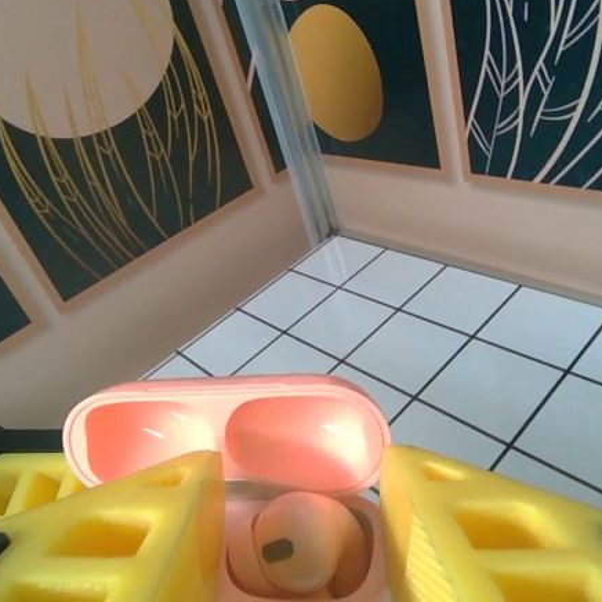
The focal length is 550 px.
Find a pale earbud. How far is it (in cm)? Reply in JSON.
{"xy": [305, 546], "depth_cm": 8.4}
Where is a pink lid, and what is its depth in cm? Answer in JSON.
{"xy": [308, 432], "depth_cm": 9.9}
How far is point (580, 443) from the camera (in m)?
0.438
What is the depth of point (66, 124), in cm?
62.0
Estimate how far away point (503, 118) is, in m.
0.564
